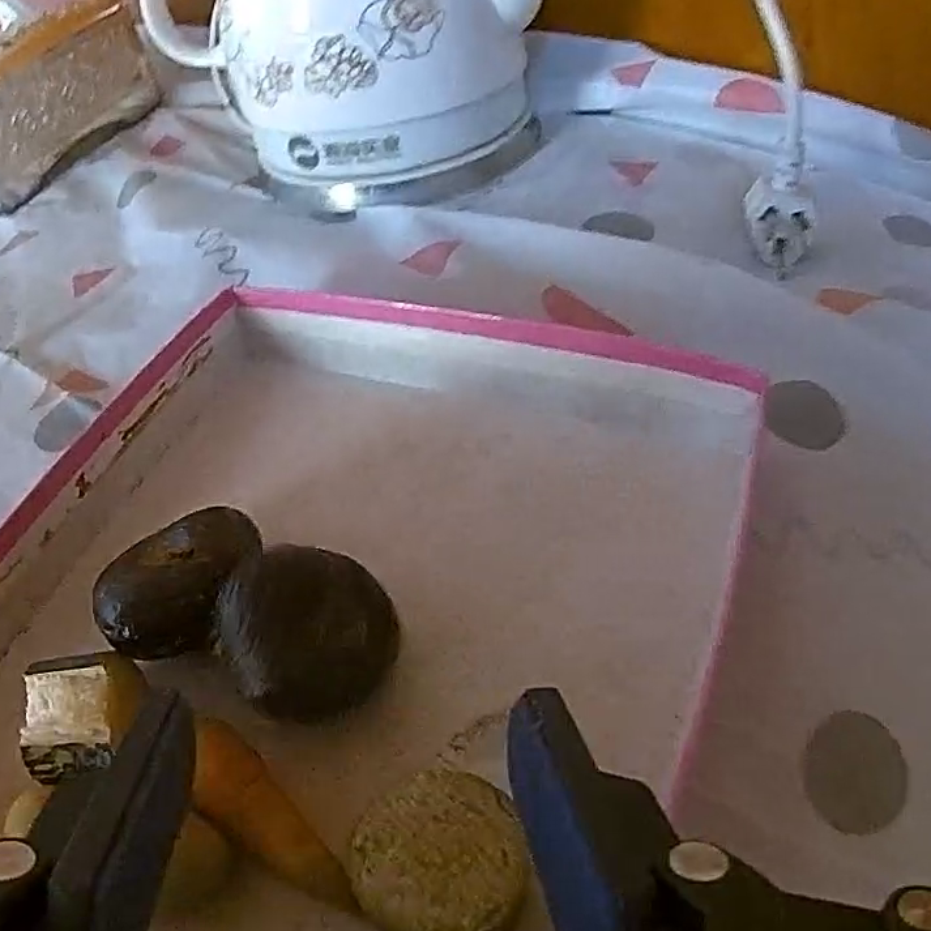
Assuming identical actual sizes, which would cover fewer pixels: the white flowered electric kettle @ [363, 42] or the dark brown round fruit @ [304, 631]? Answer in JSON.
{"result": "the white flowered electric kettle"}
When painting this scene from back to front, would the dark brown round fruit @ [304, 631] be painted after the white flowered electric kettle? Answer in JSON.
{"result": "yes"}
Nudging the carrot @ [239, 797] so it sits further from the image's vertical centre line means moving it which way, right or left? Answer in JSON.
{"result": "left"}
